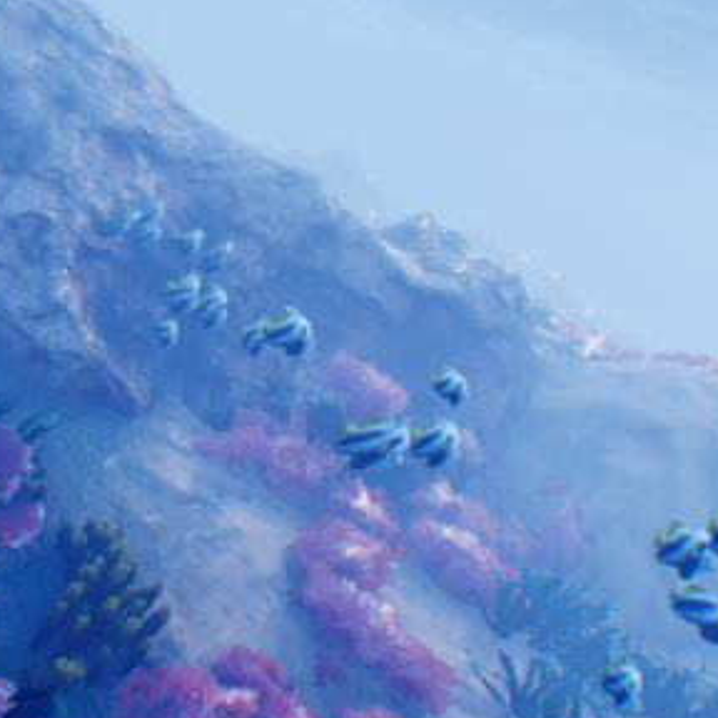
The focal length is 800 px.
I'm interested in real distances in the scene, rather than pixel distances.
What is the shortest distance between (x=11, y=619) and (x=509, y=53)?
46.2m

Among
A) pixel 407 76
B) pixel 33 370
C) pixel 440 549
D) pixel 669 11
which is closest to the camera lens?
pixel 33 370

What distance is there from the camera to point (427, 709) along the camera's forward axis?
832 centimetres

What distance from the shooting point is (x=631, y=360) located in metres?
18.2

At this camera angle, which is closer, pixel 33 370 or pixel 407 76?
pixel 33 370

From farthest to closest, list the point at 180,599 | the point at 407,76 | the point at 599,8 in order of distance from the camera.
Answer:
the point at 407,76, the point at 599,8, the point at 180,599

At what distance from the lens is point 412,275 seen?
13.9m

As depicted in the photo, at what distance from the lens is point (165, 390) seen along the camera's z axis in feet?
36.8

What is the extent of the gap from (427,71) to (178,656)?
67.1m

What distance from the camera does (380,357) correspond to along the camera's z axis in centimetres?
1399

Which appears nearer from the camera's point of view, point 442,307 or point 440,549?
point 440,549

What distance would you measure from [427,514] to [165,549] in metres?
4.59

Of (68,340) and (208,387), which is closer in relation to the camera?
(68,340)

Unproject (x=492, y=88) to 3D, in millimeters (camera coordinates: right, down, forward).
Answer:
(9905, -21486, 64750)

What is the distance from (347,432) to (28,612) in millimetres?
3473

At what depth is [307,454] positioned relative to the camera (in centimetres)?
1050

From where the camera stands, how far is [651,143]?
6388 centimetres

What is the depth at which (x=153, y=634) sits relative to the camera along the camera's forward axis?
23.4ft

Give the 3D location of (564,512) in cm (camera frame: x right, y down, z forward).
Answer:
(320, 247, 1424)

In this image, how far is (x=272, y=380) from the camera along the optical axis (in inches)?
441

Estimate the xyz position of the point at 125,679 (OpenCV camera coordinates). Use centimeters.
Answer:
(-207, 279, 689)

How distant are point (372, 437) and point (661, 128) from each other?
52.7 meters

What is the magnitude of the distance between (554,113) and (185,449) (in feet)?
206
